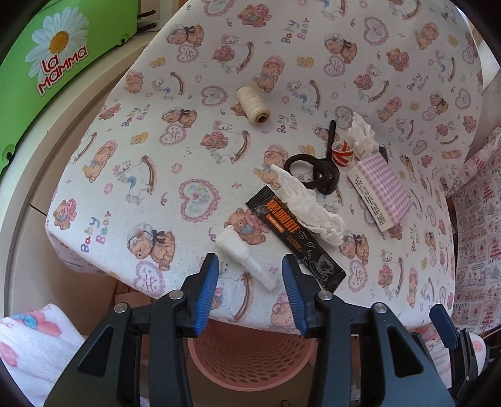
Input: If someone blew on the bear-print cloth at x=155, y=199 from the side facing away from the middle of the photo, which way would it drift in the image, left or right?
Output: right
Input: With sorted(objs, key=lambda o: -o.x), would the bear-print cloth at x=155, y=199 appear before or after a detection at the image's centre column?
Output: after
